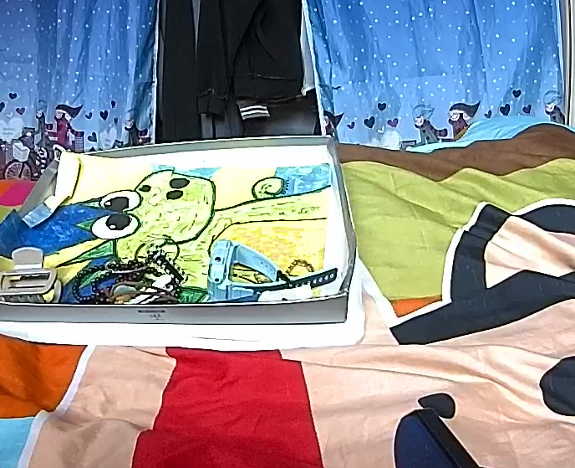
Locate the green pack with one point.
I can't tell, because I don't see any green pack.

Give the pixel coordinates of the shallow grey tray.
(x=173, y=311)

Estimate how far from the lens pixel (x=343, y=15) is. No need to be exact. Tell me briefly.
Looks like 1169 mm.

